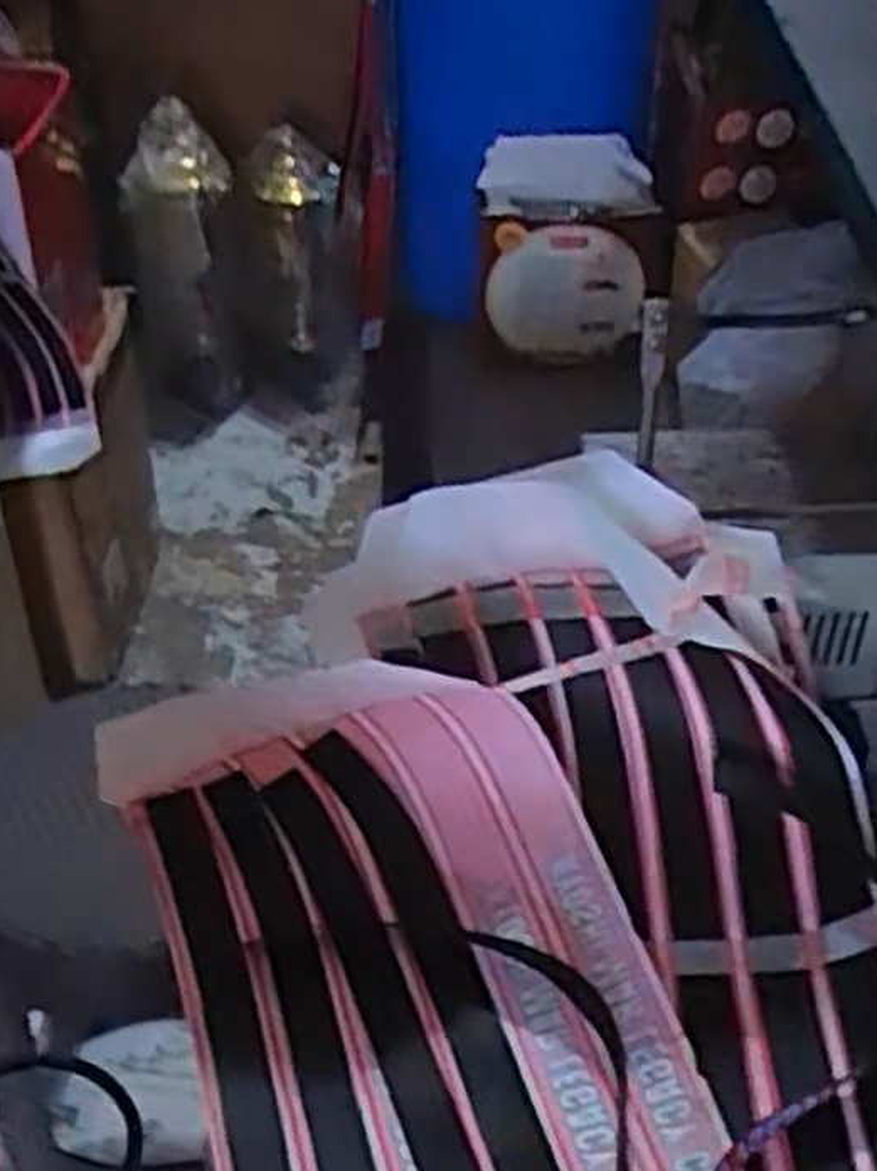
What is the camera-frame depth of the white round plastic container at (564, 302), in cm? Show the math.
Edge pixels: (483, 293), (644, 293)
True size parallel to the image plane ≈ 11.5 cm
Apparent size = 644 − 483 = 161 px
Focal length ≈ 1320 px
Depth = focal length × true size ÷ apparent size = 1320 × 11.5 ÷ 161 = 94.3 cm
